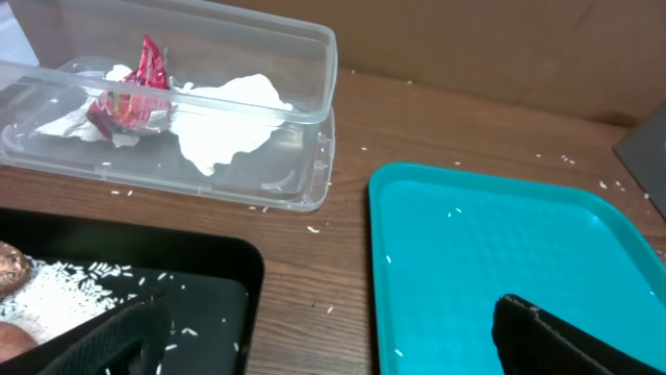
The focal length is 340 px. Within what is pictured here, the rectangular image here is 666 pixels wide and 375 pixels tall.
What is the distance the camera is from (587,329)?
28.7cm

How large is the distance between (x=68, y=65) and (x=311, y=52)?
284 millimetres

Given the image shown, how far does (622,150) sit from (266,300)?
0.573 meters

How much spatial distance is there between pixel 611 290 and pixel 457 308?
0.171m

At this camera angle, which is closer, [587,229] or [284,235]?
[284,235]

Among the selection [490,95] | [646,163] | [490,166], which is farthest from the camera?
[490,95]

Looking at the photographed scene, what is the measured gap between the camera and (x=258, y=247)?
0.938 ft

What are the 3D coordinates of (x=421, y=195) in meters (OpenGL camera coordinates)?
(0.094, -0.007, -0.364)

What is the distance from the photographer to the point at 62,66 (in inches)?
15.12

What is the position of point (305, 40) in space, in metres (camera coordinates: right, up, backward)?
(-0.033, 0.167, -0.379)

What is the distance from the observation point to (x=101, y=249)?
23.9 cm

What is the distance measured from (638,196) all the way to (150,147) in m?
0.599

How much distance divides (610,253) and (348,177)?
292 millimetres

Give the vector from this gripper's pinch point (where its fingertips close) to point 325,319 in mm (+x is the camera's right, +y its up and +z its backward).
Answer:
(-6, -64, -158)

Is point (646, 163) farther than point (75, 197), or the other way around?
point (646, 163)

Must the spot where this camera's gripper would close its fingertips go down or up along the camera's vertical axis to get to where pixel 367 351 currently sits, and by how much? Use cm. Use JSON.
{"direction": "down", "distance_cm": 8.3}

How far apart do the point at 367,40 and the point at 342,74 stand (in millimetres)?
64

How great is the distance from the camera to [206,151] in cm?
32.5

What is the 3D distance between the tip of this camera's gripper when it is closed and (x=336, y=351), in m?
0.164

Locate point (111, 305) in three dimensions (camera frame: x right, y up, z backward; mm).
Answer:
(-152, -79, -228)

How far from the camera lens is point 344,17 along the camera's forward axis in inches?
19.70

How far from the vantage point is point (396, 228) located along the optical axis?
32.7cm

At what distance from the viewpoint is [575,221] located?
0.385 metres

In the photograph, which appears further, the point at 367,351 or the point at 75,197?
the point at 75,197

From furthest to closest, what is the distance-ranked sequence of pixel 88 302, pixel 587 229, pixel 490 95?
pixel 490 95 → pixel 587 229 → pixel 88 302

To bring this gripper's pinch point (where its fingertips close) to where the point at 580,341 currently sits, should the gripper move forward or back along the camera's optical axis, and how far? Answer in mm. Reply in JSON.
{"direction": "back", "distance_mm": 29}

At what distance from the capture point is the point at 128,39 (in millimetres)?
387
